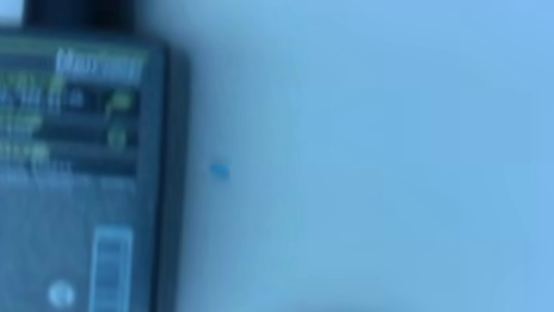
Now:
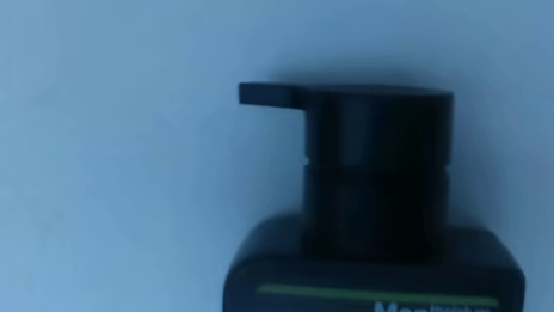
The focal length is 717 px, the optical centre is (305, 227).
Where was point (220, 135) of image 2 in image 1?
out of view
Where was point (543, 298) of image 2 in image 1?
[230, 112]
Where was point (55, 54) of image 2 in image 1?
out of view
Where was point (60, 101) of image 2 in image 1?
out of view
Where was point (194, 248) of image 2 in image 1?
out of view
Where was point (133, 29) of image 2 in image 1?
out of view
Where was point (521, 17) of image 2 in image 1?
out of view
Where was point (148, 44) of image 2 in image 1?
out of view
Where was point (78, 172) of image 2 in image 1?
out of view
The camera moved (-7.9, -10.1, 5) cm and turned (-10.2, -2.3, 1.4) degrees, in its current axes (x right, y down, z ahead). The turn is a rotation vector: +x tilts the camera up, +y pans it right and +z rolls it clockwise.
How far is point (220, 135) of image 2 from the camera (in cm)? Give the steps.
In image 1: out of view, so can't triangulate
Depth by eye ≈ 18.1 cm
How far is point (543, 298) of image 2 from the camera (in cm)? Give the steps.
In image 1: (230, 112)
Lens distortion: small
Corrected for the turn = (230, 112) rotated by (10.2, 2.3, -1.4) degrees = (252, -22)
Disparity in y = -22 - 298 = -320 px
Pixels from centre = -22 - 227 = -249 px
Depth = (focal length · move down - pixels from centre · move ahead) / disparity = (717 · (-10.1) - (-249) · 5) / (-320) = (-7241.7 - (-1245)) / (-320) = -5996.7 / (-320) = 18.7 cm
